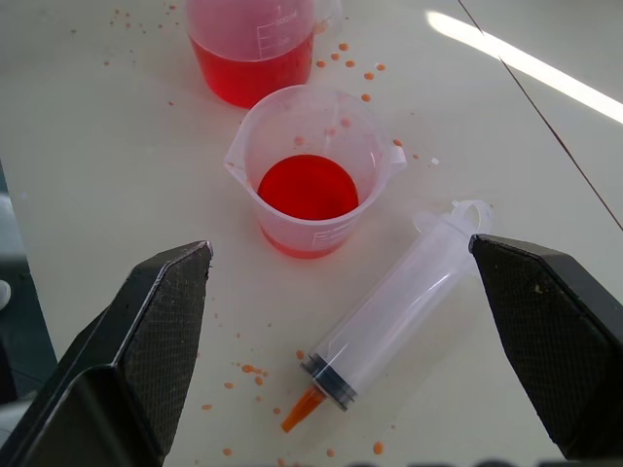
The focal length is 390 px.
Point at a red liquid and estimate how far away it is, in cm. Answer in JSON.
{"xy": [243, 83], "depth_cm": 26.5}
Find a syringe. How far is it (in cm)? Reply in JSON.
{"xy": [366, 340], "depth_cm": 22.3}
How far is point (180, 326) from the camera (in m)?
0.078
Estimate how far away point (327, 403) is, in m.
0.234
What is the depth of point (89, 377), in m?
0.056
